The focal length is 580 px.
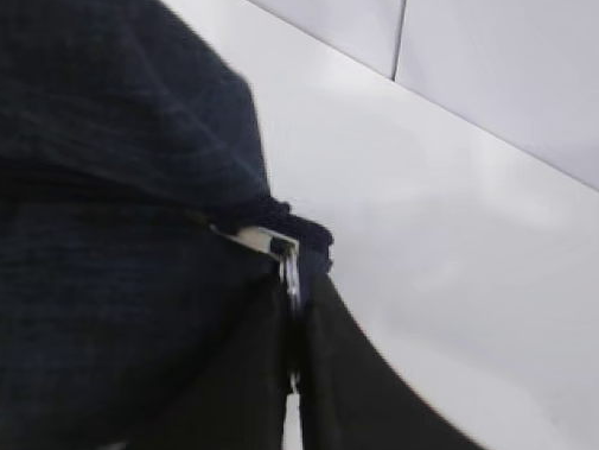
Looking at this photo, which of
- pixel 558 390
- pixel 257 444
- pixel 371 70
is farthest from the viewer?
pixel 371 70

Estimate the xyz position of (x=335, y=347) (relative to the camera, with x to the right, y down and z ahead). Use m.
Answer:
(0.006, 0.019, 0.092)

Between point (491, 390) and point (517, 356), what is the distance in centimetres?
2.5

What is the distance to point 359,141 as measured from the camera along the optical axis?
40.4cm

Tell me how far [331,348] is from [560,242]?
0.984 feet

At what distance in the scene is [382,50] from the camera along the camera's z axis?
429 mm

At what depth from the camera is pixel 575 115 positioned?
1.157 ft

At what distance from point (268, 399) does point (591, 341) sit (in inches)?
11.30

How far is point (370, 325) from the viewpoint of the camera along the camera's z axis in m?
0.324

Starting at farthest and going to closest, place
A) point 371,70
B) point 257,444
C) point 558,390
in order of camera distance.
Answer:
point 371,70 → point 558,390 → point 257,444

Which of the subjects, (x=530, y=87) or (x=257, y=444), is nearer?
(x=257, y=444)

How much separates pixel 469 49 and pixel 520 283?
0.499 feet

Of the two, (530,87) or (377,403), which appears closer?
(377,403)

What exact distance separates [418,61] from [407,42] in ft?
0.051

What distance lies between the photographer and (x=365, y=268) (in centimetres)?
34.4

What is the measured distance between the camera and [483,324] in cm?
32.1

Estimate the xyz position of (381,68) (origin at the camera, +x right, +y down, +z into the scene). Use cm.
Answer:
(6.3, -12.0, 44.2)

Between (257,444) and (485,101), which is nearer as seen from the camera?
(257,444)

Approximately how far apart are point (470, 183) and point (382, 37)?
0.419ft

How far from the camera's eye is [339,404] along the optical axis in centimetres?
7.7

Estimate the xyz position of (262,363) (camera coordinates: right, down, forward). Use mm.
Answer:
(-5, 20, 87)

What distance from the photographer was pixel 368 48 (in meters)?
0.438

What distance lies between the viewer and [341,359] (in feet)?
0.289
